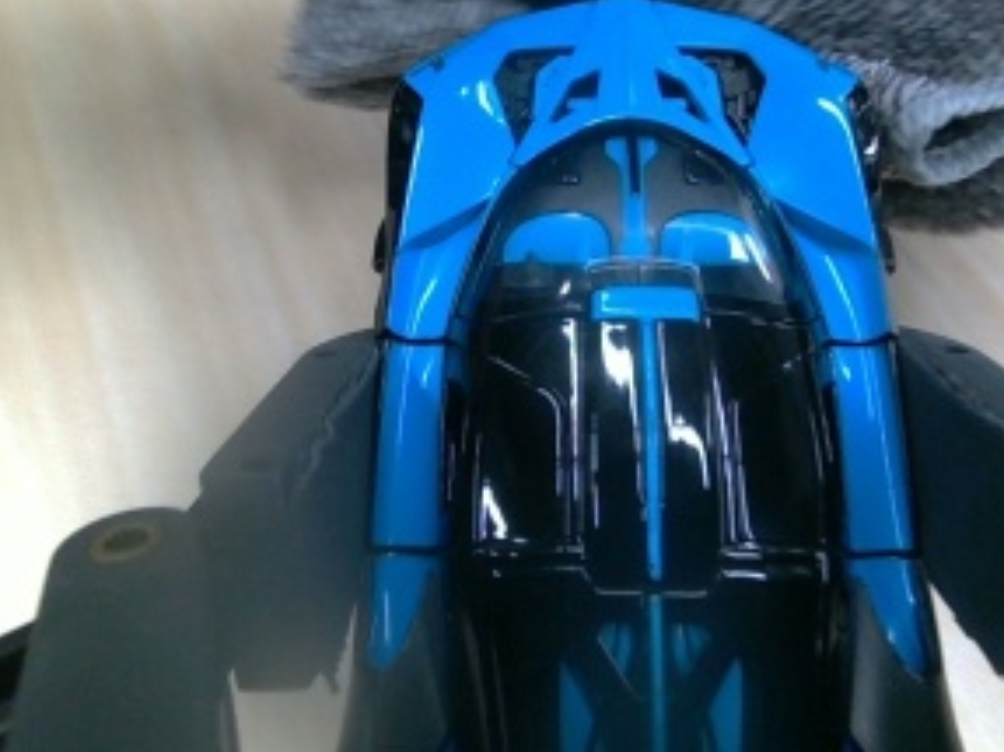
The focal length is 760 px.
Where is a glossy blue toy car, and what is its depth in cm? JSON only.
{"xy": [648, 575], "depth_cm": 7.3}
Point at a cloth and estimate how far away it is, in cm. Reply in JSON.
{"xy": [977, 8], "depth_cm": 11.3}
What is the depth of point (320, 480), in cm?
6.6
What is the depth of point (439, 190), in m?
0.087
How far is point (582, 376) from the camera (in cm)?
7.8
